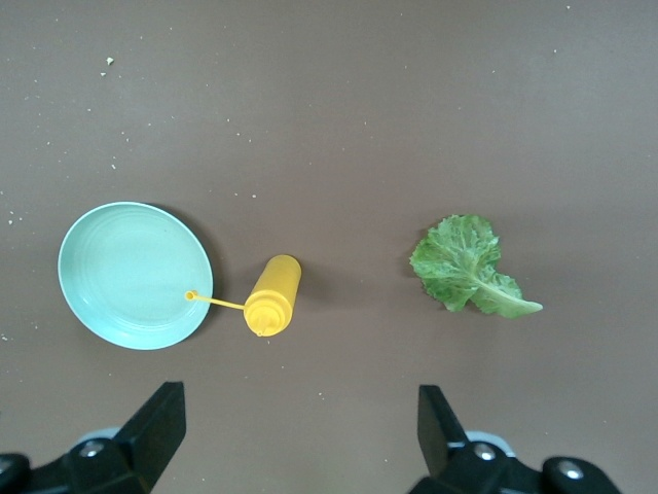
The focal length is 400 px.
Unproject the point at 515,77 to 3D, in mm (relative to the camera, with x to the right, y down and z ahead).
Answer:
(216, -201, 464)

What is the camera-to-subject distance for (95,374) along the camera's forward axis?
1.866 feet

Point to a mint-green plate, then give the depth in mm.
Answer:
[135, 275], 527 mm

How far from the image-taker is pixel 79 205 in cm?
50.9

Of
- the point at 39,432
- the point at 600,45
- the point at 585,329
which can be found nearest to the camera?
the point at 600,45

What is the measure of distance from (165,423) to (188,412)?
509 millimetres

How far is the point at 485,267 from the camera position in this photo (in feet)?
1.67

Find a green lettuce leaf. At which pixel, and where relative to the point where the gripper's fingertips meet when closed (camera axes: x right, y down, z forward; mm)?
(463, 266), offset (176, -38, 336)

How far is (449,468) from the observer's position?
100mm

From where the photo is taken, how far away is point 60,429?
0.59 m

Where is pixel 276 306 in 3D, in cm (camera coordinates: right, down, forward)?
(-5.2, 5.4, 37.7)

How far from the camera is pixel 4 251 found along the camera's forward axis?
526 millimetres

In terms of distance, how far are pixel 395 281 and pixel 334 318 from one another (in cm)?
9.6

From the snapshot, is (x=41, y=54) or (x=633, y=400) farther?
(x=633, y=400)

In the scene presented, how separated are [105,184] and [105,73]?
0.435 ft

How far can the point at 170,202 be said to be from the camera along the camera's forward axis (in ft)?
1.66

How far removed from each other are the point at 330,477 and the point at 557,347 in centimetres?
38.5

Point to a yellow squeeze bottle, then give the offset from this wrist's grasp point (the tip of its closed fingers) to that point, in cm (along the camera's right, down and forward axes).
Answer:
[273, 295], offset (-4.5, -1.4, 22.1)

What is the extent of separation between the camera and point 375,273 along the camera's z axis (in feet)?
1.72

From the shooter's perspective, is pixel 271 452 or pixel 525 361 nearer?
pixel 525 361
